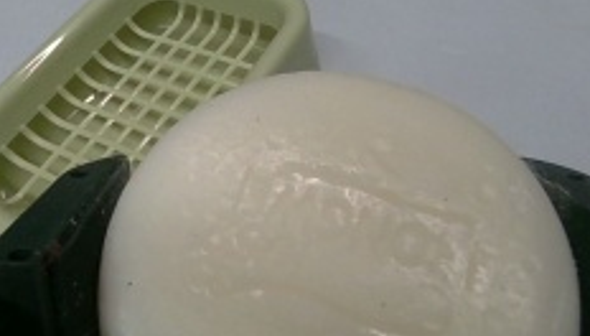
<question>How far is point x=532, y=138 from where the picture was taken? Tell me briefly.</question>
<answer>Looks like 0.182 m.</answer>
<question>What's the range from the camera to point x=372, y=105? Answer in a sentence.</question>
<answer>That's 0.079 m.</answer>
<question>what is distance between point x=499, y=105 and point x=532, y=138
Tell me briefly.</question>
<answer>Roughly 0.017 m in a straight line.</answer>
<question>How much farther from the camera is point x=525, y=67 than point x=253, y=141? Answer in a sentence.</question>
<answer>It's 0.124 m farther away.</answer>
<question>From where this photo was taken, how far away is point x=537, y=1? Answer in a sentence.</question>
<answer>The camera is 0.219 m from point x=537, y=1.</answer>
